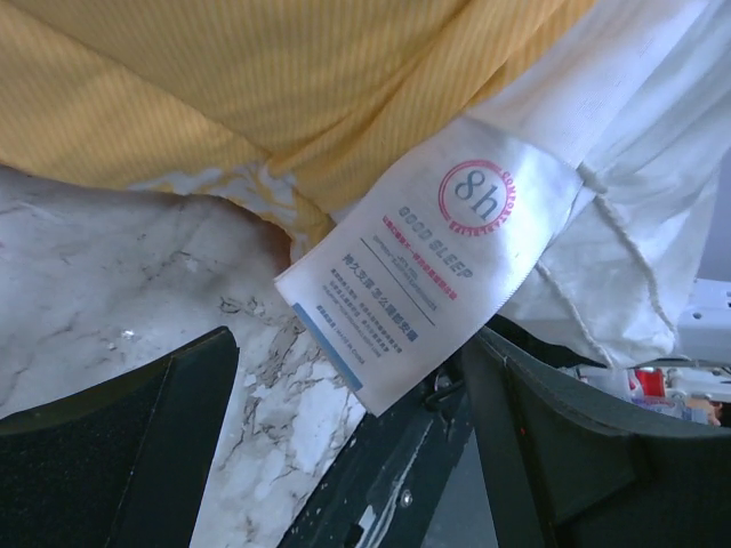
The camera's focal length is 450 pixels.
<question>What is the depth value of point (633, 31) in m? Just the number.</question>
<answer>0.106</answer>
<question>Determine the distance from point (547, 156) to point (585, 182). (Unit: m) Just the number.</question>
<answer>0.022</answer>
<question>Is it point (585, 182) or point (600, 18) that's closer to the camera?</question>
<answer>point (600, 18)</answer>
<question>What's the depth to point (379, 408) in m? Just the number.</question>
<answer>0.127</answer>
